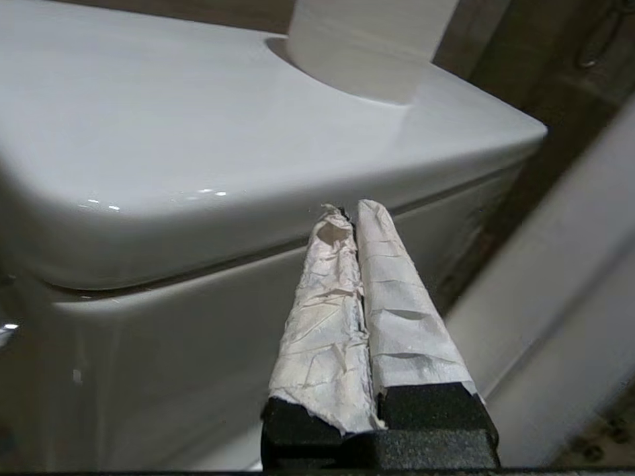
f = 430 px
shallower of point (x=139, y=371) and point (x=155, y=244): point (x=155, y=244)
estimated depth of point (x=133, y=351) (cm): 16.7
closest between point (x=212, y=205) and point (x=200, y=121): point (x=212, y=205)
